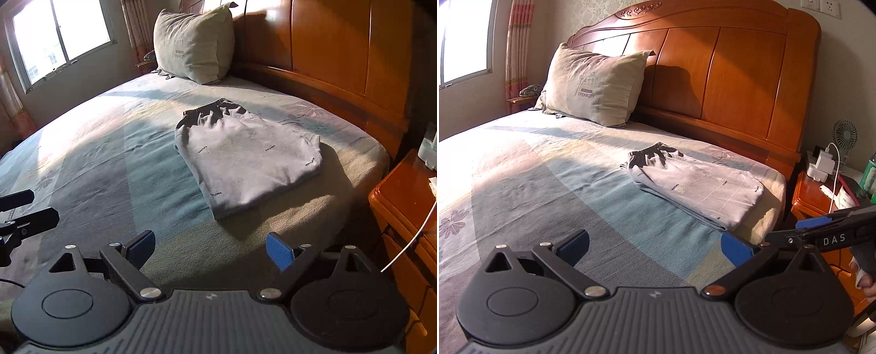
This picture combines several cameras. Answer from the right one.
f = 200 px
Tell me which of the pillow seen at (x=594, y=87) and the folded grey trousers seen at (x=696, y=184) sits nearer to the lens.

folded grey trousers

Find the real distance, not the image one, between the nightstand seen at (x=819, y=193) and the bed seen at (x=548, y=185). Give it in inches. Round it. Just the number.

27

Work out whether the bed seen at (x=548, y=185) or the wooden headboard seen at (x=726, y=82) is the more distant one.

wooden headboard

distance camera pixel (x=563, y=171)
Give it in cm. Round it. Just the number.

49

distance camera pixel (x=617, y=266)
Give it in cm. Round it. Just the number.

27

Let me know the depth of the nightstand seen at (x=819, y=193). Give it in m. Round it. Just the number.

0.42

